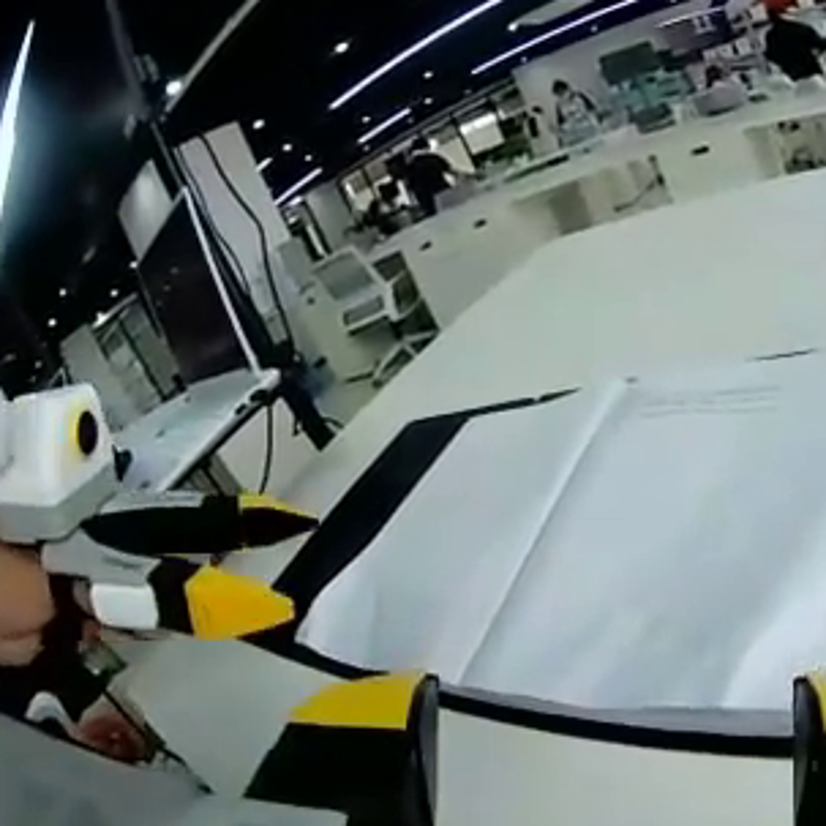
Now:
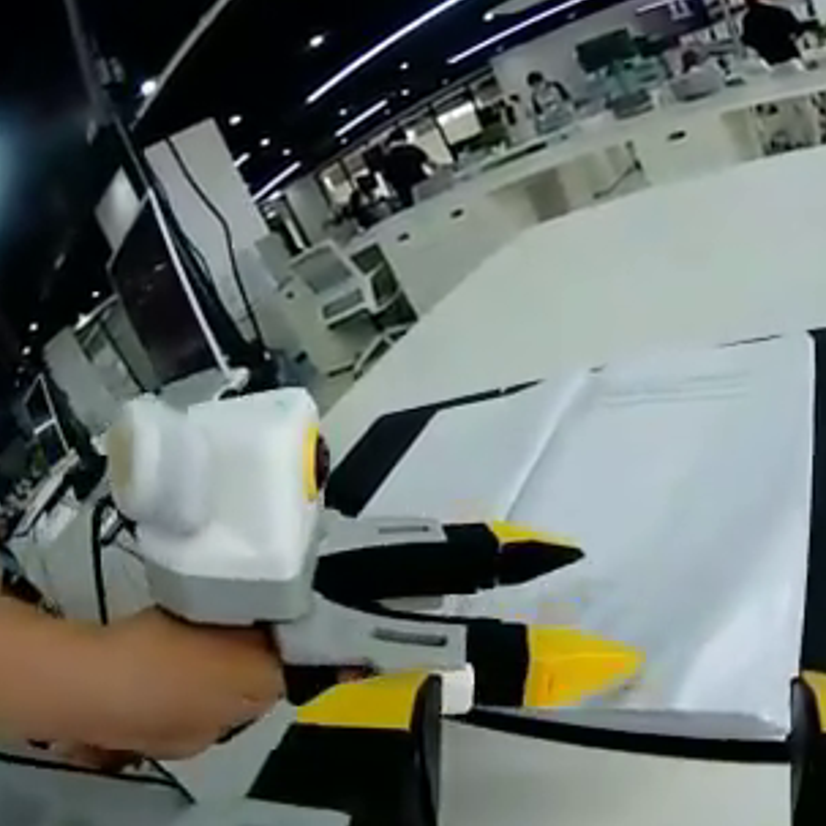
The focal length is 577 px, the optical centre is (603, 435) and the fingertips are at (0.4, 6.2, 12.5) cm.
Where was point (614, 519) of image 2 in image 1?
[653, 526]
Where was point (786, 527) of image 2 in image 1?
[822, 535]
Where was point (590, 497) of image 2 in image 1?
[628, 505]
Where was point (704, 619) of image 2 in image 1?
[745, 622]
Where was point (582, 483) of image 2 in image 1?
[619, 491]
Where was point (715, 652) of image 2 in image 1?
[758, 654]
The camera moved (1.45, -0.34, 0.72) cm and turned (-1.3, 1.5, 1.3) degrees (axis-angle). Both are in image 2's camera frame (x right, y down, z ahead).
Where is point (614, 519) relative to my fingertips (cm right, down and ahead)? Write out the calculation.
Same point in image 1: (653, 526)
Lens distortion: small
Corrected for the turn = (653, 526) rotated by (1.3, -1.5, -1.3) degrees = (640, 511)
Parallax in x = 640 - 614 = 26 px
Pixels from centre = 640 - 603 = 37 px
Depth = (focal length * move right - pixels from centre * move ahead) / parallax = (577 * 1.45 - 37 * 0.72) / 26 = (836.65 - 26.64) / 26 = 810.01 / 26 = 31.2 cm
Right of the camera = (x - centre x) * depth / focal length = (614 - 603) * 31.2 / 577 = 0.6 cm
Down from the camera = (y - centre y) * depth / focal length = (519 - 435) * 31.2 / 577 = 4.5 cm
From the fingertips = (right, down, depth) - fingertips = (0.6, 4.5, 31.2) - (0.4, 6.2, 12.5) = (0.2, -1.7, 18.7) cm
Would closing now pinch that exact spot? no
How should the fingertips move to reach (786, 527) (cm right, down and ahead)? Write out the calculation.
Same point in image 1: (822, 535)
Lens distortion: too large to triangulate
Estimated depth ≈ 26.5 cm
Right of the camera ≈ 8.8 cm
Down from the camera ≈ 4.4 cm
From the fingertips = (right, down, depth) - fingertips = (8.8, 4.4, 26.5) - (0.4, 6.2, 12.5) = (8.4, -1.8, 14.0) cm
Would closing now pinch that exact spot? no
